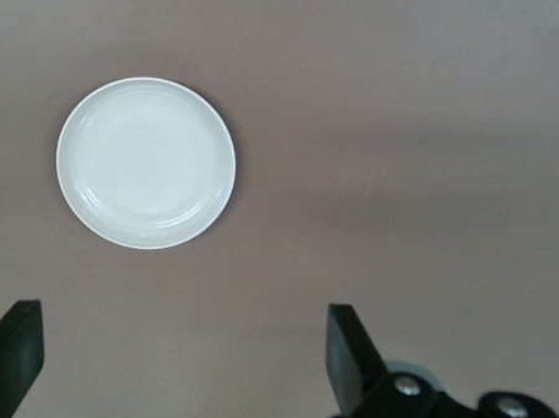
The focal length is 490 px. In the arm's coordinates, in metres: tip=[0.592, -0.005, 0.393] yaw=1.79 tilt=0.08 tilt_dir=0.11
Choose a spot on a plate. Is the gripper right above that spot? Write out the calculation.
Plate: at (144, 149)
Where the gripper would land: (211, 123)
Gap right in the picture ≈ -0.077 m
Gap up in the picture ≈ -0.031 m
Picture right, in the arm's axes = (cos(yaw), sin(yaw)) = (cos(1.79), sin(1.79)) = (-0.217, 0.976)
Picture up, in the arm's axes = (-sin(yaw), cos(yaw)) = (-0.976, -0.217)
Move = gap right * picture right + gap up * picture up = -0.077 * (-0.217, 0.976) + (-0.031) * (-0.976, -0.217) = (0.047, -0.068) m
Target = tip + move = (0.592, -0.005) + (0.047, -0.068) = (0.639, -0.073) m
Length of the move = sqrt(0.047^2 + (-0.068)^2) = 0.083 m
Lined up (within 0.02 m)? 0.083 >= 0.02, so no
